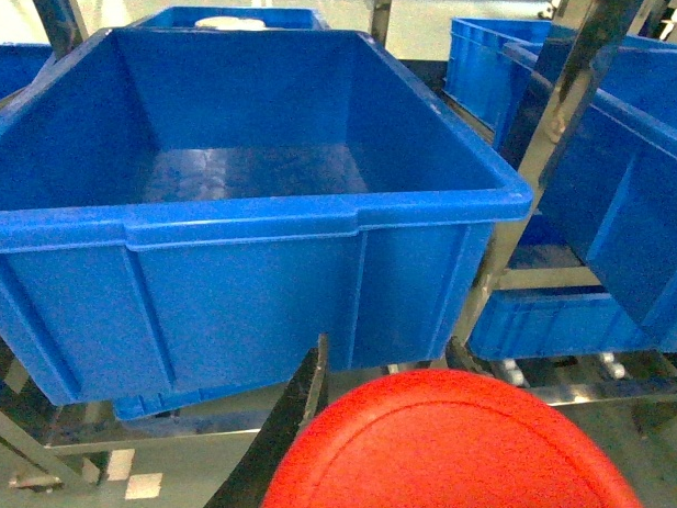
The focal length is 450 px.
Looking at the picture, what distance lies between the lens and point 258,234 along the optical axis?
0.240 metres

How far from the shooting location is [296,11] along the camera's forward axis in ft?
3.215

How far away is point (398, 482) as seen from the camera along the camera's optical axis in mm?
66

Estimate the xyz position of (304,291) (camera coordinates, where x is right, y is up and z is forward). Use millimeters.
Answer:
(-21, -24, 286)

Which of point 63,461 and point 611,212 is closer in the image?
point 611,212

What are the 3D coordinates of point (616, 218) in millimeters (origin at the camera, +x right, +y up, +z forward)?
(275, 35, 438)

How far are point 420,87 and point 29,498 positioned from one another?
1.045 m

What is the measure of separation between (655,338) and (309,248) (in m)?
0.342

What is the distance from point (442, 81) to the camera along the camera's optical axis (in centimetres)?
107.6

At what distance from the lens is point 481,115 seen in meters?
0.896

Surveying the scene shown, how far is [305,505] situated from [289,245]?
0.658ft

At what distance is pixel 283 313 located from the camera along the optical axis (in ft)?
0.975

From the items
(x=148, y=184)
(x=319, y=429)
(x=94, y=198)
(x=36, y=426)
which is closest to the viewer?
(x=319, y=429)

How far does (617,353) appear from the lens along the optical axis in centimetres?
113.0

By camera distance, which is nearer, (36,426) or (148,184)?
(148,184)

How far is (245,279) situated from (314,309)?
5.3 centimetres

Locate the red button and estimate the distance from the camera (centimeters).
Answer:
(452,455), 6.9 centimeters

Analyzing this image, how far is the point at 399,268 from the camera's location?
29.0cm
